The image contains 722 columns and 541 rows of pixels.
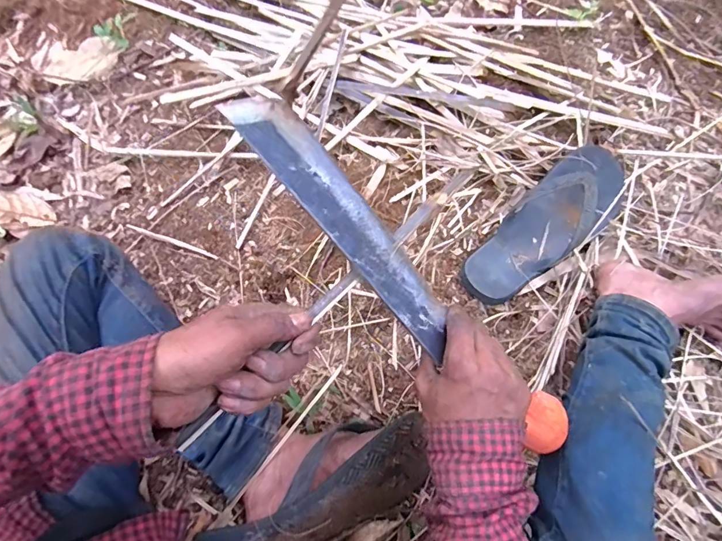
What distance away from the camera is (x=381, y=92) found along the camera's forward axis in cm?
65.2

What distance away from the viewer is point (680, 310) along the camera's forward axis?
0.496 meters

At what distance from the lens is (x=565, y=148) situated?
596mm

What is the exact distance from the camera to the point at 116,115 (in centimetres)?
75.1

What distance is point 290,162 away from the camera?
0.302 metres

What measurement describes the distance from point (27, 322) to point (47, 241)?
0.093 m

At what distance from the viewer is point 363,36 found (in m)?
0.713

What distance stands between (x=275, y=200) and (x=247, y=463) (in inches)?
14.32

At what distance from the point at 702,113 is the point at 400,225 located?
55.7cm

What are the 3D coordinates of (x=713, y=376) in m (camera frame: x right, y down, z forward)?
(0.456, 0.137, 0.521)

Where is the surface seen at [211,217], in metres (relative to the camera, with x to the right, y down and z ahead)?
(-0.219, -0.079, 0.653)

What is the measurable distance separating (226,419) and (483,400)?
0.289 meters

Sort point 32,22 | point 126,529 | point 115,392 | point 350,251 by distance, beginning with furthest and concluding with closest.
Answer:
point 32,22
point 126,529
point 350,251
point 115,392

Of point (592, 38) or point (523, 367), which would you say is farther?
point (592, 38)

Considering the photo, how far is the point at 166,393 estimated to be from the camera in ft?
0.879

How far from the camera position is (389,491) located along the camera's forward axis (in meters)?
0.449

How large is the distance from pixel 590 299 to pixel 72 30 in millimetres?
981

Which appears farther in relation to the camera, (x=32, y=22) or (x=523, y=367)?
(x=32, y=22)

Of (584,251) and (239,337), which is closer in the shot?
(239,337)

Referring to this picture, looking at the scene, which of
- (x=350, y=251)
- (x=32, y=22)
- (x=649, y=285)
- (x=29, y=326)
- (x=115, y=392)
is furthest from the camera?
(x=32, y=22)

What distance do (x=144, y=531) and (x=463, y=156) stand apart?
568 mm

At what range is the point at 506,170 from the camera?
0.615 metres

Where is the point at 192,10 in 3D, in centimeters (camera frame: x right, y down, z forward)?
(-30.4, -47.3, 80.5)
